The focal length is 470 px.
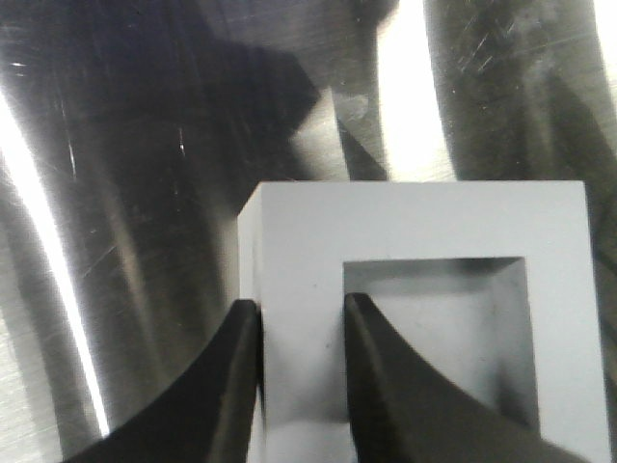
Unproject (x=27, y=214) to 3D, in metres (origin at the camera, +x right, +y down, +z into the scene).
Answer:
(-0.103, 0.001, 0.183)

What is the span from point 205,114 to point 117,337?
0.317ft

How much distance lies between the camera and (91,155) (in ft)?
0.619

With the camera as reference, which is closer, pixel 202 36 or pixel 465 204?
pixel 465 204

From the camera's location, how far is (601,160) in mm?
228

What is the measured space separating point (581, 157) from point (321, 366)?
7.25 inches

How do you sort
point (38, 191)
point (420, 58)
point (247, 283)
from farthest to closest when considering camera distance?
1. point (420, 58)
2. point (38, 191)
3. point (247, 283)

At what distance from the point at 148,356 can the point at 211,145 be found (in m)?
0.089

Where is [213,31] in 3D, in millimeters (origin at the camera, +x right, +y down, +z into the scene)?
(-36, -77, 205)

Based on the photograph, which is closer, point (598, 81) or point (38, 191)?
point (38, 191)

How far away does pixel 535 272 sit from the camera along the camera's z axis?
0.120 metres

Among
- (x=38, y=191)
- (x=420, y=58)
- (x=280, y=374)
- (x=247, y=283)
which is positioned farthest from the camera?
(x=420, y=58)

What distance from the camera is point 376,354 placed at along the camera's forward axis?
88mm

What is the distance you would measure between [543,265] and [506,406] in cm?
3.9

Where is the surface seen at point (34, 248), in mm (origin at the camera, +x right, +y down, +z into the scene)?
(-101, 14, 183)

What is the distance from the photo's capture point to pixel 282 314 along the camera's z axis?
4.31 inches

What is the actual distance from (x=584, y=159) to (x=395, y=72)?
0.326ft

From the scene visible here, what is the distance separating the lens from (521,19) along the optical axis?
23.0 cm

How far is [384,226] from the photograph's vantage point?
0.115 m

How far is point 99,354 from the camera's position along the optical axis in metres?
0.189

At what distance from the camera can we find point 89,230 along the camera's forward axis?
7.30 inches
